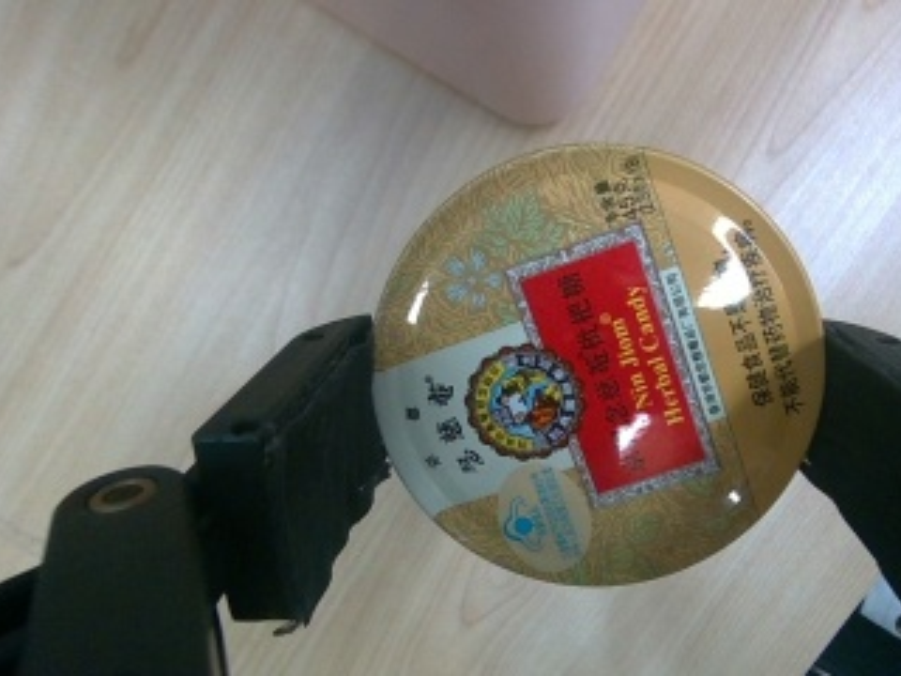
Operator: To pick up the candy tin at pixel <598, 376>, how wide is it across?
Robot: About 67 mm across.
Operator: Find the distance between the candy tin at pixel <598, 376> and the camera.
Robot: About 89 mm.
